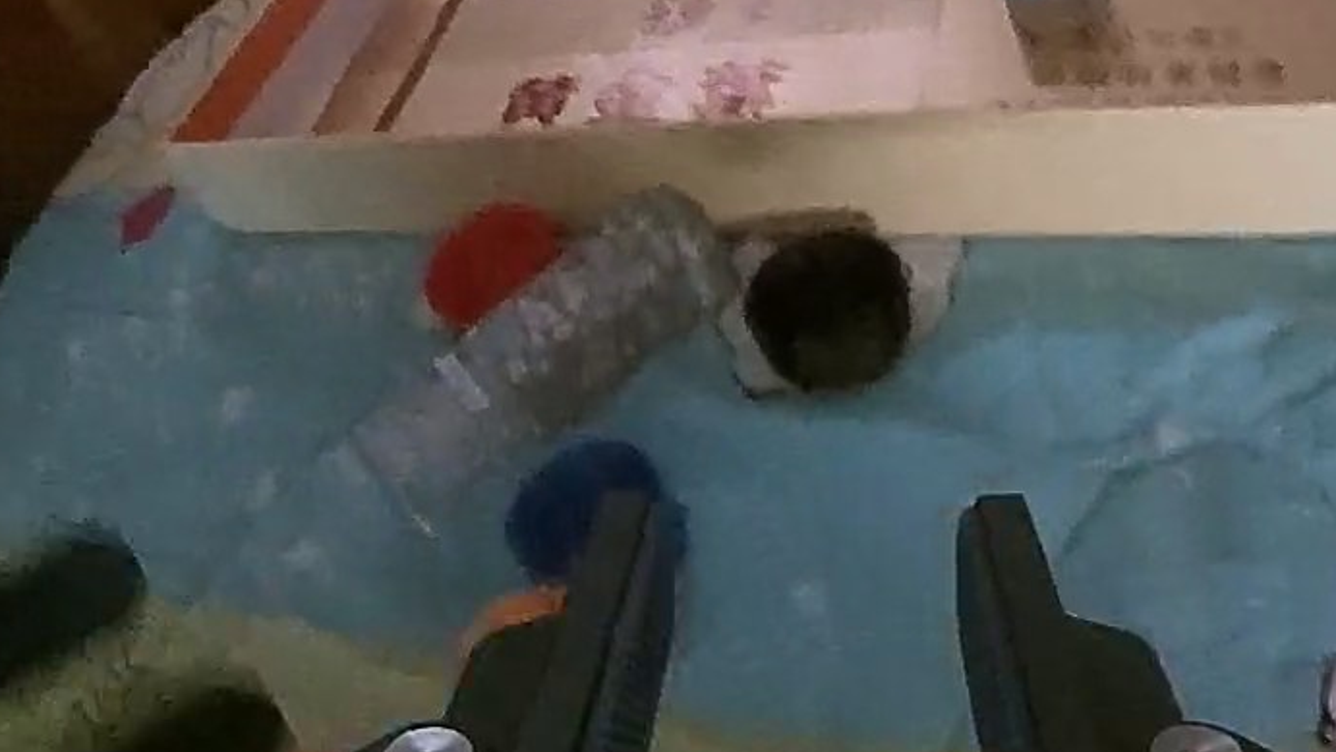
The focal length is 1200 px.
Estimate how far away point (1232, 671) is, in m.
0.16
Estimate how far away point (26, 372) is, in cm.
27.8
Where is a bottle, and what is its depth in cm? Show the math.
Location: (528, 374)
Endpoints: (381, 487), (710, 223)
Size in the image = sqrt((710 - 381)^2 + (487 - 223)^2) = 422 px
Physical size ≈ 8.2 cm
Depth = focal length * physical size / size in the image = 1200 * 8.2 / 422 = 23.3 cm
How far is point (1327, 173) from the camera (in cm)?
20.0
